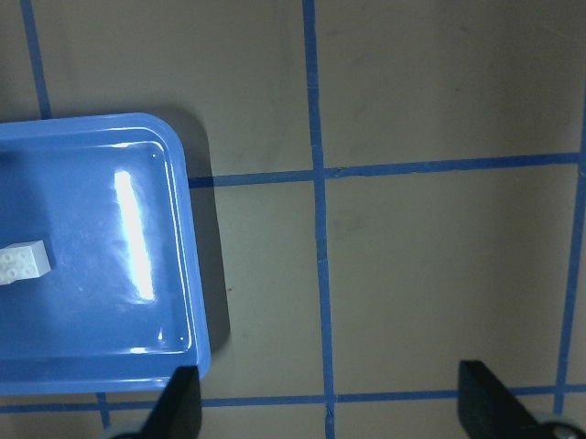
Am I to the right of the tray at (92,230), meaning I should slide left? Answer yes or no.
Yes

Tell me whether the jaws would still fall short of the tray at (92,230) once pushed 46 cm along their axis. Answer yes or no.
No

